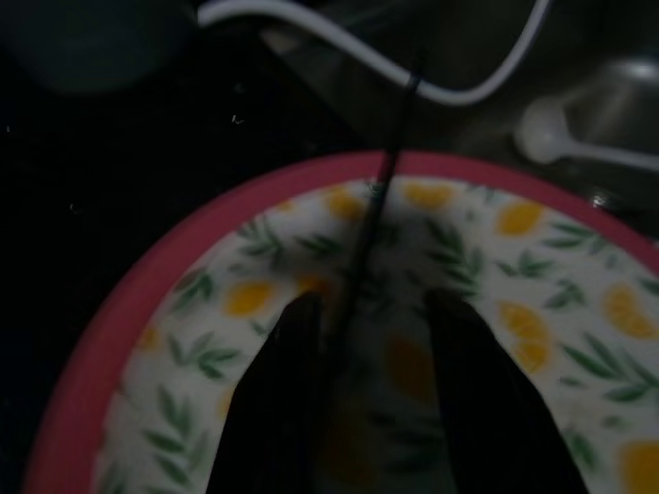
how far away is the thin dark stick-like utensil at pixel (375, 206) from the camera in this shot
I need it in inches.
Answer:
6.6
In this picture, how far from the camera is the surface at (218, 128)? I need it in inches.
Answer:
8.7
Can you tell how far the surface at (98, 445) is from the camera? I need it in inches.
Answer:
4.8
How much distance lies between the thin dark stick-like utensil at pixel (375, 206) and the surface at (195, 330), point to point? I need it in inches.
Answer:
3.3
